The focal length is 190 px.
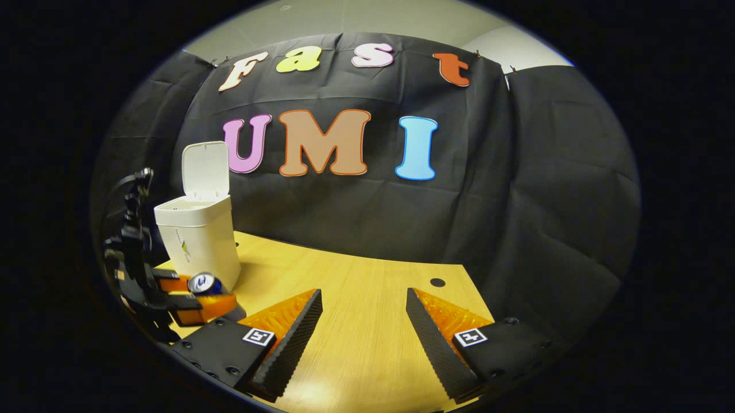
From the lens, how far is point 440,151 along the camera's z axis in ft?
2.060

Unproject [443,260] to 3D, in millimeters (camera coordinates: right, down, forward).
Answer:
(358, 179, 774)

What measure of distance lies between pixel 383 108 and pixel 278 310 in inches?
29.54

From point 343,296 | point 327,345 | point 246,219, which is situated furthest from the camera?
point 246,219

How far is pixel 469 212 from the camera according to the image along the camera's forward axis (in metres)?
0.697

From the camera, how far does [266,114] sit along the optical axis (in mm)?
590

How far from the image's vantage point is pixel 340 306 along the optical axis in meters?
0.414

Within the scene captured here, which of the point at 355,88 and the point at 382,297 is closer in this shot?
the point at 382,297

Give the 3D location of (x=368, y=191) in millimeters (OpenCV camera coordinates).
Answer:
(24, -141, 693)

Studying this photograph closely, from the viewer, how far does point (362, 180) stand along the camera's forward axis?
68.0cm

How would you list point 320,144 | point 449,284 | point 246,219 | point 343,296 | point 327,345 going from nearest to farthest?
point 327,345
point 343,296
point 449,284
point 320,144
point 246,219

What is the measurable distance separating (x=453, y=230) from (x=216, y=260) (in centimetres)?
82.9

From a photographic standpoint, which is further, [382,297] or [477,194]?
[477,194]

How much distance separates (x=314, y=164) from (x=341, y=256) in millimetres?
403

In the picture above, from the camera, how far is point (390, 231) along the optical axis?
0.741 m

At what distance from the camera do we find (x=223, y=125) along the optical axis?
589mm

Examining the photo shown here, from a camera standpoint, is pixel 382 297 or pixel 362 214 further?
pixel 362 214

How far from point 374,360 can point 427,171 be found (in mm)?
684

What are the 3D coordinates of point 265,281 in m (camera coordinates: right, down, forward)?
(-0.280, 0.185, 0.471)

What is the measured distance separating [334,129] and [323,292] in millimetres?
619

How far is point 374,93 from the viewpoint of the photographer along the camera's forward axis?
0.561 m

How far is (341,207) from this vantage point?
720 millimetres

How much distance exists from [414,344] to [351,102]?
86.3cm
